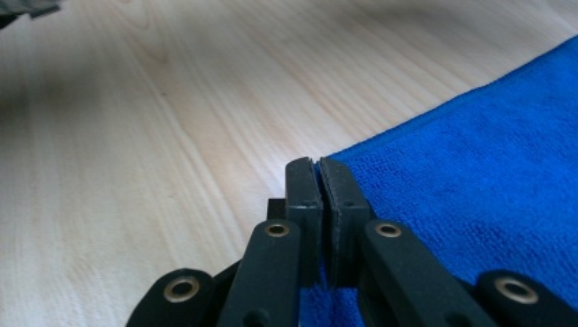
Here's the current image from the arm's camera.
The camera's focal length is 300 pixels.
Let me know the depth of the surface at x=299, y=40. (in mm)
187

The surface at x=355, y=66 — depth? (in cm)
17.3

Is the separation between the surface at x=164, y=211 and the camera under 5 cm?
no

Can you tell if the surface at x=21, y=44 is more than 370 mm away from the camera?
no

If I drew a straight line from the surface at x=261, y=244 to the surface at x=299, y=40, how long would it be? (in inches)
6.1

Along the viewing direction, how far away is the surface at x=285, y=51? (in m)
0.182

